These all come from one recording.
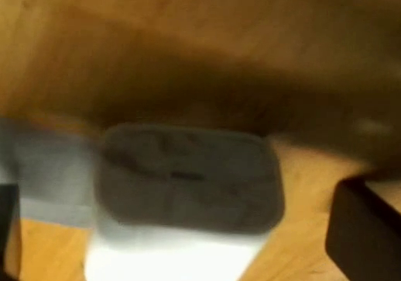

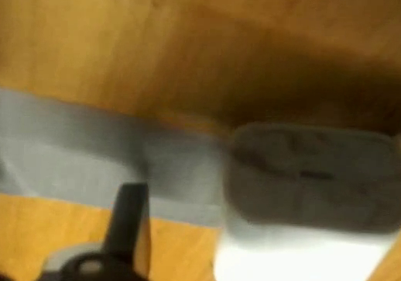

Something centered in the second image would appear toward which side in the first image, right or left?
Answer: left
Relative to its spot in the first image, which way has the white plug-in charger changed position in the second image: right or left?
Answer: right
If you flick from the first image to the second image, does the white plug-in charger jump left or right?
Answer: right
